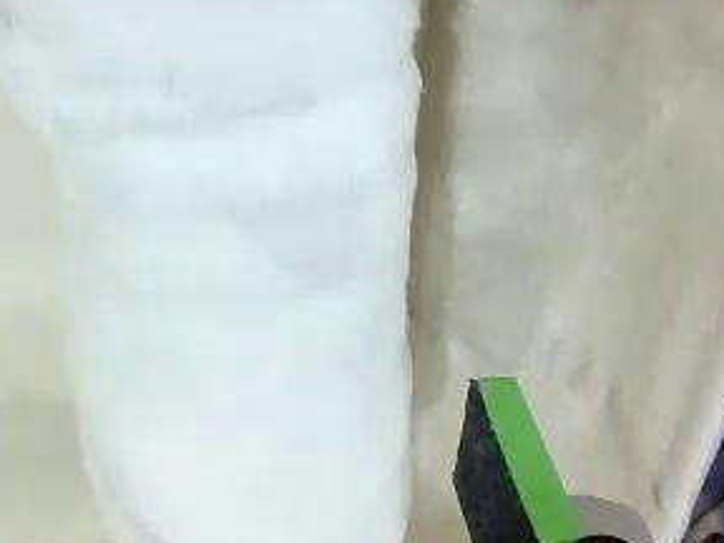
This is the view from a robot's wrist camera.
Input: Find which of the surface at (69, 6) and the white towel @ (224, 199) lies farther from the camera.
Output: The white towel @ (224, 199)
Input: Find which of the surface at (634, 101) and the surface at (257, 270) lies farther from the camera.
Output: The surface at (634, 101)
Input: Find which of the surface at (717, 86) and the surface at (184, 104) lies farther from the camera.
Output: The surface at (717, 86)
Input: Distance from the white towel @ (224, 199) to the surface at (717, 86)?
Output: 9.3cm
Input: does the surface at (202, 252) exceed 7cm in distance from the camera
Output: Yep
Input: What is the depth value of the surface at (227, 184)?
Output: 14.6cm
Input: How far is the surface at (227, 184) away from the surface at (257, 270)?
Output: 1.8cm
